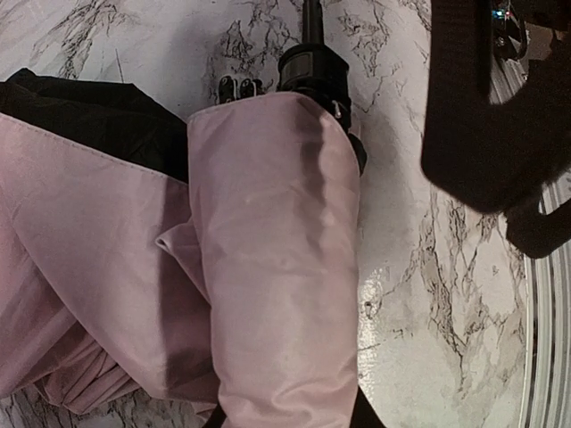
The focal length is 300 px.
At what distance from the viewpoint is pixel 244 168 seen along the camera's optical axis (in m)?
0.064

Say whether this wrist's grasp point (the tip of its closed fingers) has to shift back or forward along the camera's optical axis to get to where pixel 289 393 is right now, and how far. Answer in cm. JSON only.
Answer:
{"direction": "back", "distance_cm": 4.2}

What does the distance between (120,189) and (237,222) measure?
7.1cm

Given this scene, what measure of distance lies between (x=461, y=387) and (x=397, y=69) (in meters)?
0.217

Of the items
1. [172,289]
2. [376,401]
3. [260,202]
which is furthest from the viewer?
[376,401]

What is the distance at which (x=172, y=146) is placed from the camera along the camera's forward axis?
121mm

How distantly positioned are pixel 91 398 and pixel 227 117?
0.427 ft

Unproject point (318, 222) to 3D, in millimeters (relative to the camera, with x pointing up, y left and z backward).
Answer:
(0, -6, -63)

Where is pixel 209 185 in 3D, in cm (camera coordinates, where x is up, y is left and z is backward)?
(0.8, 1.9, -6.7)

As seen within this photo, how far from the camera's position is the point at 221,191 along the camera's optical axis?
0.065 meters

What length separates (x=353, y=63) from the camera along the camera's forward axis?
0.184 m

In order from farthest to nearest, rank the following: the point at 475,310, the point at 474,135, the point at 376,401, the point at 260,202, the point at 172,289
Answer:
the point at 475,310 → the point at 376,401 → the point at 172,289 → the point at 260,202 → the point at 474,135

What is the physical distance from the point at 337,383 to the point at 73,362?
0.114 meters

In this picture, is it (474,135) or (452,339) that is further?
(452,339)

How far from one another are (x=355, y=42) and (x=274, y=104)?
0.169 meters

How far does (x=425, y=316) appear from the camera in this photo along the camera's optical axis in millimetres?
149

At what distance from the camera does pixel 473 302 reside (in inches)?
6.15

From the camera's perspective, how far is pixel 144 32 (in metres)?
0.165

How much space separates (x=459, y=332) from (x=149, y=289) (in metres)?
0.163

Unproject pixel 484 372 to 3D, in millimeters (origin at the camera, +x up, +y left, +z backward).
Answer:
(-96, -121, -147)

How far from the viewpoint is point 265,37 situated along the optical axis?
0.582ft

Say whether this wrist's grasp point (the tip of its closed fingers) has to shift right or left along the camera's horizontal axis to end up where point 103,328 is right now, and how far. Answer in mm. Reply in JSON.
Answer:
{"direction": "left", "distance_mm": 63}

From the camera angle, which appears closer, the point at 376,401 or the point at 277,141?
the point at 277,141

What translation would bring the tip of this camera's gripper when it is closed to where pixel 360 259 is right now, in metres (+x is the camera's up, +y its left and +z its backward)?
(0.033, -0.035, -0.058)

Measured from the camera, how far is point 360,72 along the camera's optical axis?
0.601 feet

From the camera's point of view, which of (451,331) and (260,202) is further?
(451,331)

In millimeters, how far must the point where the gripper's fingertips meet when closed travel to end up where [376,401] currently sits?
72
